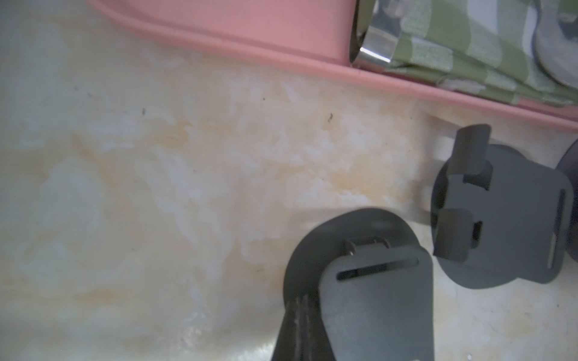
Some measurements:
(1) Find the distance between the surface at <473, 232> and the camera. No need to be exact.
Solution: around 10 cm
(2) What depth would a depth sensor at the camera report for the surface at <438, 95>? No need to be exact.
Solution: around 10 cm
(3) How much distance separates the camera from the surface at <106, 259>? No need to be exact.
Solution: around 9 cm
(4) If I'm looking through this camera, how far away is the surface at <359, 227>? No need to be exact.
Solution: around 11 cm
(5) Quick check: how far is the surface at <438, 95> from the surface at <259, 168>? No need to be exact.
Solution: around 9 cm
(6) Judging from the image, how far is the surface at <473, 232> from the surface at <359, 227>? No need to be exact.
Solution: around 6 cm
